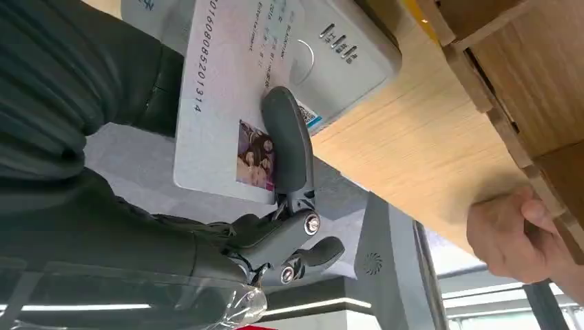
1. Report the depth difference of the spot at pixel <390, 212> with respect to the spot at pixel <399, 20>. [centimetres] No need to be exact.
114
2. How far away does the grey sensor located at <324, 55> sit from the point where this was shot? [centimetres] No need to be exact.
15
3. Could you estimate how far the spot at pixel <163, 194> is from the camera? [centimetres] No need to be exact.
192
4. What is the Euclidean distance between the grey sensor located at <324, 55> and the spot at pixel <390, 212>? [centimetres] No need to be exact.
125
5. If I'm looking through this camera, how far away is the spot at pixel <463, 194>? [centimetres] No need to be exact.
31
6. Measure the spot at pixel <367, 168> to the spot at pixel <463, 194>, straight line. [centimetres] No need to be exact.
12
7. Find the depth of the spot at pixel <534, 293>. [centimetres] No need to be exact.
289
